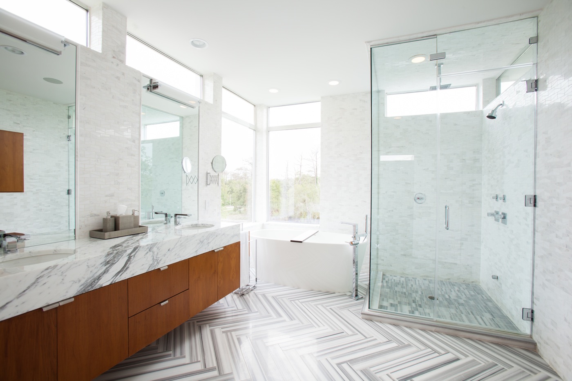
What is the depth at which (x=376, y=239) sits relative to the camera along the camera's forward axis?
293cm

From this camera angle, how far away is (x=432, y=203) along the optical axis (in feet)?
8.70

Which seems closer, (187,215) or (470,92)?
(470,92)

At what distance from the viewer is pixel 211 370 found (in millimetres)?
1996

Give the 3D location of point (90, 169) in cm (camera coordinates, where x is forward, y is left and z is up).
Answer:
(225, 160, 17)

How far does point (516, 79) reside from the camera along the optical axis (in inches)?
93.9

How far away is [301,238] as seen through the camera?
383cm

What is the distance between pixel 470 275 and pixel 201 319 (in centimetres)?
260

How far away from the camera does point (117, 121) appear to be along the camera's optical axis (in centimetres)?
248

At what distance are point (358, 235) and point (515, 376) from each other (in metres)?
1.88

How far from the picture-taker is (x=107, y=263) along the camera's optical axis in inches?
66.6

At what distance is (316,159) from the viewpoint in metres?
5.11

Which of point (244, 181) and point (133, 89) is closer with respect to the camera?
point (133, 89)

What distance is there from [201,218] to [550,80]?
373 centimetres

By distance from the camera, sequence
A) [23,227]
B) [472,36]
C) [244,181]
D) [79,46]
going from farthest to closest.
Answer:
[244,181] > [472,36] > [79,46] > [23,227]

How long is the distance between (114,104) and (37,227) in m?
1.18

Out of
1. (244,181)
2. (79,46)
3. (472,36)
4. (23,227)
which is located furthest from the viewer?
(244,181)

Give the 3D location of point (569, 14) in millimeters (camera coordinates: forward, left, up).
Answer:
(1925, -1980, 1229)

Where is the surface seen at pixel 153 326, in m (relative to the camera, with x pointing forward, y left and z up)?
(2.01, 0.97, -0.99)

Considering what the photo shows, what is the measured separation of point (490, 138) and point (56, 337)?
340 centimetres

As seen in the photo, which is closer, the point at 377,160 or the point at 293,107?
the point at 377,160

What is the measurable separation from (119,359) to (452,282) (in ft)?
9.02

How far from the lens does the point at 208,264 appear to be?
2629 mm
